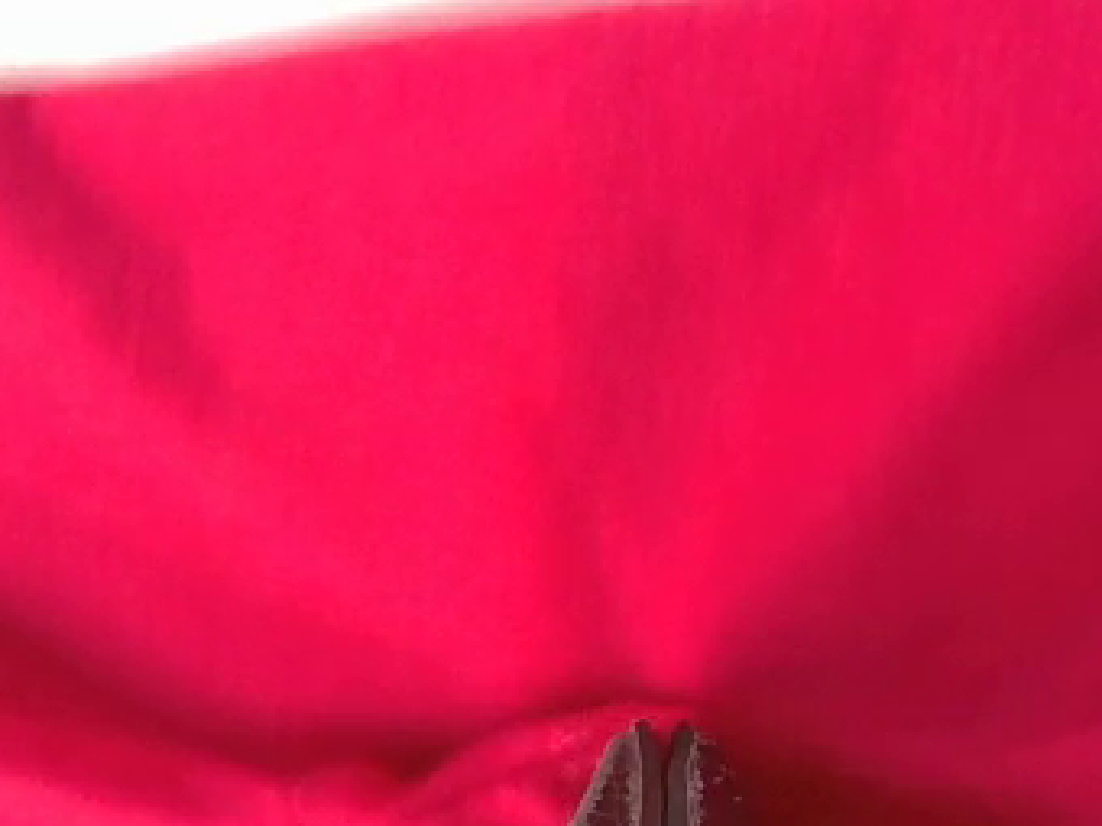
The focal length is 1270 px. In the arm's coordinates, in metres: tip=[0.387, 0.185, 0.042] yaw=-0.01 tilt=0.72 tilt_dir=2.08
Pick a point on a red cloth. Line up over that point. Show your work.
Red cloth: at (951, 299)
Spot straight below the gripper: (717, 726)
Offset right in the image ≈ 0.027 m
Offset up in the image ≈ 0.053 m
Image right, in the arm's axes = (cos(yaw), sin(yaw)) = (cos(-0.01), sin(-0.01)) = (1.000, -0.010)
Image up, in the arm's axes = (-sin(yaw), cos(yaw)) = (0.010, 1.000)
Move = offset right · image right + offset up · image up = 0.027 · (1.000, -0.010) + 0.053 · (0.010, 1.000) = (0.028, 0.053) m
New position = tip + move = (0.387, 0.185) + (0.028, 0.053) = (0.415, 0.238) m
Distance to move = √(0.028² + 0.053²) = 0.060 m
Already lined up (within 0.02 m)? 0.060 ≥ 0.02, so no
